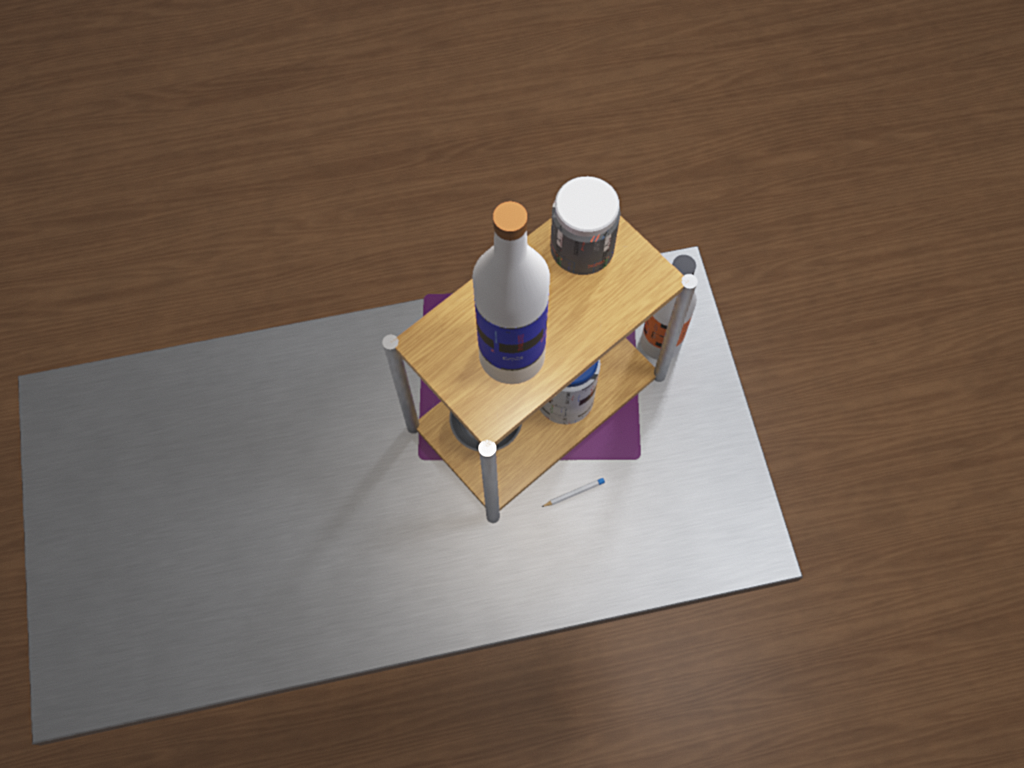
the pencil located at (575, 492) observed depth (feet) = 4.7
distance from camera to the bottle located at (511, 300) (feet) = 3.3
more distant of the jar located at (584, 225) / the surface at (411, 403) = surface at (411, 403)
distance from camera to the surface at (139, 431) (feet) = 4.9
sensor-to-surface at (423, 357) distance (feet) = 4.0
